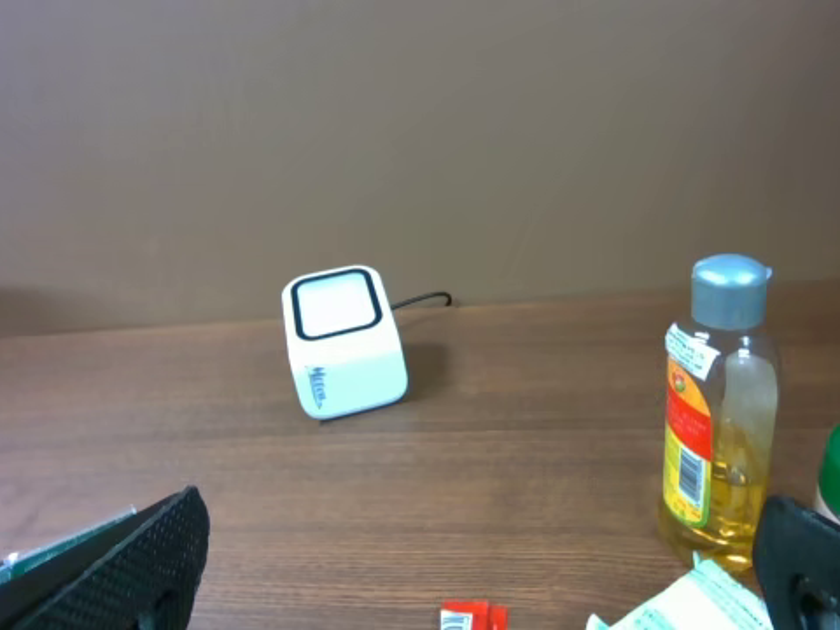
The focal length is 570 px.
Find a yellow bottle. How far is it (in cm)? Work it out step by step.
Position in the image: (721, 375)
Edges: (667, 411), (773, 415)
Size in the image = √((773 - 667)² + (415 - 411)²) = 106 px
Actual size ≈ 4.8 cm
Depth = focal length × actual size / size in the image = 570 × 4.8 / 106 = 25.8 cm
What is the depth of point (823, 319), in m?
0.52
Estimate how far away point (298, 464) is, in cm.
41.5
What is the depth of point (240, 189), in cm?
61.5
